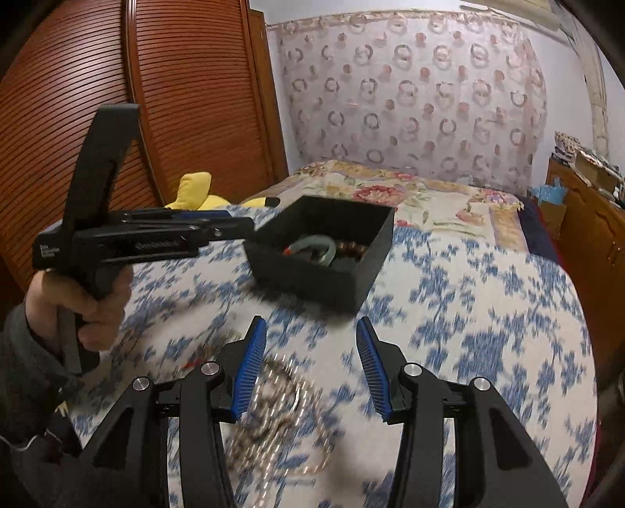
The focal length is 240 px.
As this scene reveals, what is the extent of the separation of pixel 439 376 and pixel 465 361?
30 mm

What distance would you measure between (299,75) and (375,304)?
2306 millimetres

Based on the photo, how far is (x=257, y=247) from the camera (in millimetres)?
235

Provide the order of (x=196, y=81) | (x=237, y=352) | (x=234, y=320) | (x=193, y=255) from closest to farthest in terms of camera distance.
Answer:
(x=237, y=352) < (x=193, y=255) < (x=234, y=320) < (x=196, y=81)

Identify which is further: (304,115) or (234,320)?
(304,115)

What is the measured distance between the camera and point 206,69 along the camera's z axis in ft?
2.489

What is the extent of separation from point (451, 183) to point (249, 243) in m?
1.307

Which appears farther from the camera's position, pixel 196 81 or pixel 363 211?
pixel 196 81

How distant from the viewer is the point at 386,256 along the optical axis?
0.909ft

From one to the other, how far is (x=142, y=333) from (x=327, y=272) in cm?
23.6

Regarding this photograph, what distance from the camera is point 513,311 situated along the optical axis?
18.4 cm

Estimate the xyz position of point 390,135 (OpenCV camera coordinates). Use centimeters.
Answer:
(67.0, -107.7, 174.2)

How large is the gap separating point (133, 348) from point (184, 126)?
3.101 feet

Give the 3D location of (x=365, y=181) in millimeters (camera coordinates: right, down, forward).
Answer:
(305, -462, 1267)

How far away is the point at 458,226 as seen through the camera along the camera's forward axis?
82.0 centimetres

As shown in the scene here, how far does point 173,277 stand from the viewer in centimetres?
31.6

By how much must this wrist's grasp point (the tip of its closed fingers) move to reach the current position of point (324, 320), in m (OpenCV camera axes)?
(0.012, 0.017, 0.096)

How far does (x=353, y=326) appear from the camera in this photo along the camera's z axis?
21.4cm

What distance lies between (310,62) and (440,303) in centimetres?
228.5

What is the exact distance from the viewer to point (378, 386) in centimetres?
7.5

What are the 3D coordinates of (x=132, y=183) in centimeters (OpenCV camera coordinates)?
(-68.1, -30.7, 69.5)

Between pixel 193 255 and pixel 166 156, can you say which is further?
pixel 166 156

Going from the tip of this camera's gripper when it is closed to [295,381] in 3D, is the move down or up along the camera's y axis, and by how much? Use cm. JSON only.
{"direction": "down", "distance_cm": 5.9}

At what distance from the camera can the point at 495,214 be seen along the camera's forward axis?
848 millimetres

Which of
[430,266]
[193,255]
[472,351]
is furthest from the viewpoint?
[430,266]

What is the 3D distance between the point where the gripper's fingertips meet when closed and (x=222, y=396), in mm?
74

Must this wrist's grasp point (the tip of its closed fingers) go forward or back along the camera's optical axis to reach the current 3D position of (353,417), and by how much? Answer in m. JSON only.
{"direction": "forward", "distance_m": 0.019}
